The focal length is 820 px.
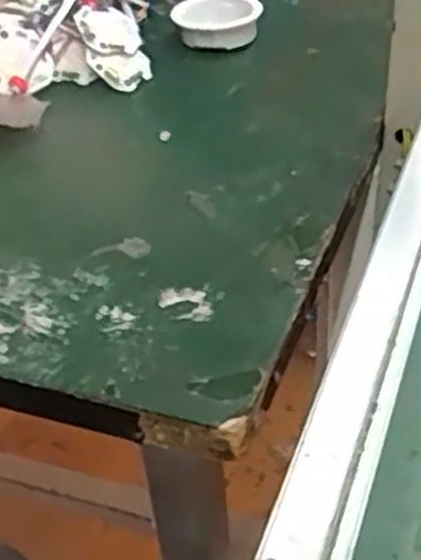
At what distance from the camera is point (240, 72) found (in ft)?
2.13

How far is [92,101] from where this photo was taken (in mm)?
635

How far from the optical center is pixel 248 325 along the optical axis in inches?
16.66

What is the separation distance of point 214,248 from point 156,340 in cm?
8.3

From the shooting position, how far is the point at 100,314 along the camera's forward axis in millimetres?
437

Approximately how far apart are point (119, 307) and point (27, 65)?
25.3 cm

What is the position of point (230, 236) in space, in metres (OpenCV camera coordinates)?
(0.012, -0.025, 0.487)

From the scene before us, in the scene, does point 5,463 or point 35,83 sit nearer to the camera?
point 35,83

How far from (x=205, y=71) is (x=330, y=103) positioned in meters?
0.12

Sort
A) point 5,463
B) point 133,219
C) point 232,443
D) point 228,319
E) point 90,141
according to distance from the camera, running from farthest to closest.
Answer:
point 5,463 → point 90,141 → point 133,219 → point 228,319 → point 232,443

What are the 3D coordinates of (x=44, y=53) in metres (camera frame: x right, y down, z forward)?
(-0.120, -0.165, 0.621)

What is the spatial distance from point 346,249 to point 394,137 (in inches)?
4.06

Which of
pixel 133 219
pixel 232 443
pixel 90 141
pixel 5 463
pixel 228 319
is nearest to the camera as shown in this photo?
pixel 232 443

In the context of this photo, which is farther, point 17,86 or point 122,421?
point 17,86

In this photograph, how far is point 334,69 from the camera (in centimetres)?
64.8

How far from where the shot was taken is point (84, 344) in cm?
42.0

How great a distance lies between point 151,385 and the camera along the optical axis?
1.290ft

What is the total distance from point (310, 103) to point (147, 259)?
20.0cm

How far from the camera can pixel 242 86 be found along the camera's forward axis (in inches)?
24.73

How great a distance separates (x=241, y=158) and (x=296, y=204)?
2.70 inches

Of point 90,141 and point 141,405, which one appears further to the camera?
point 90,141

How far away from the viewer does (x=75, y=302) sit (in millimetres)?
444

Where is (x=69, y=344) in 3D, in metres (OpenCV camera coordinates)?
(-0.070, 0.033, 0.420)
